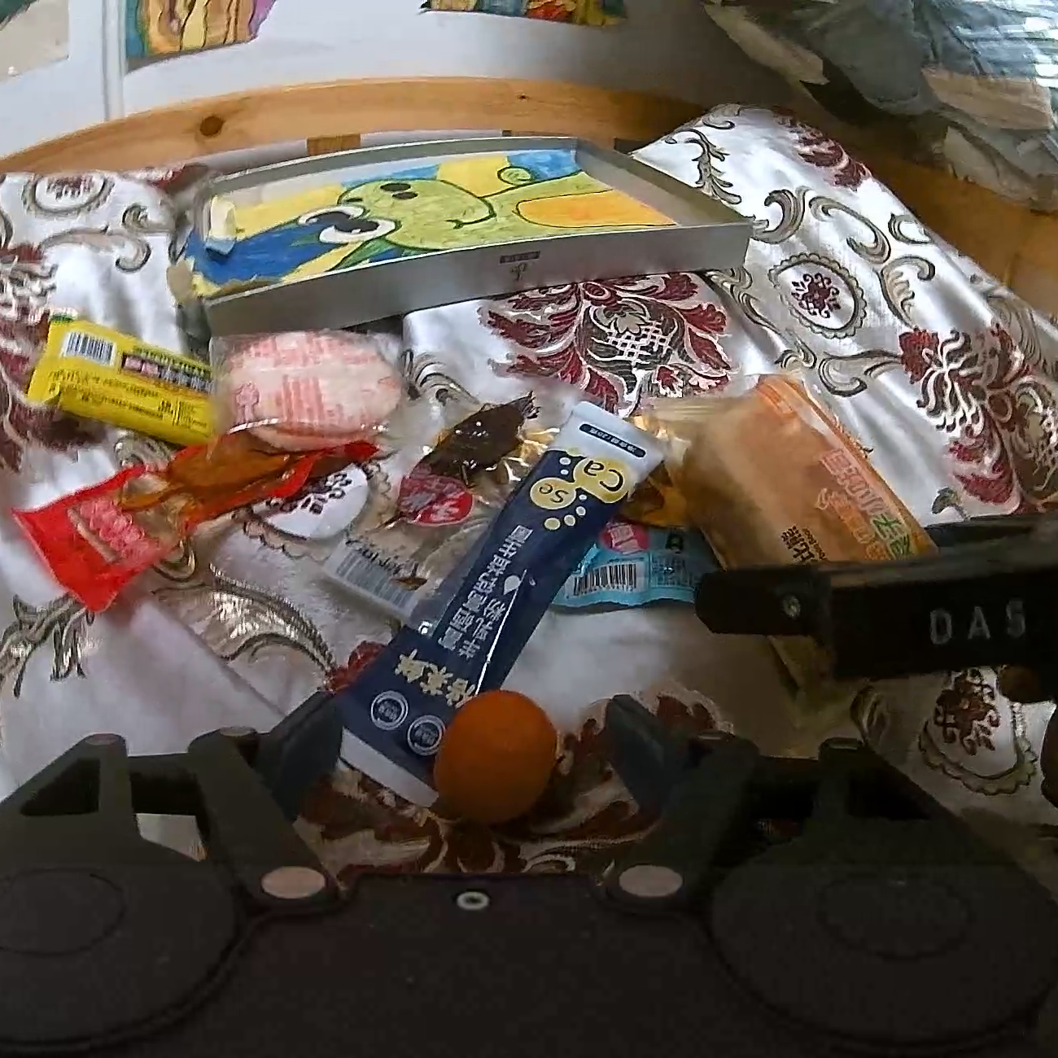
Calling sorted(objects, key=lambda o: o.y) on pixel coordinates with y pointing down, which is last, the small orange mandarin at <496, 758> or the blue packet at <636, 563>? The small orange mandarin.
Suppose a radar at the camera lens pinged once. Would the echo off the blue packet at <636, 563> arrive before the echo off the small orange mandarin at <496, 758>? No.
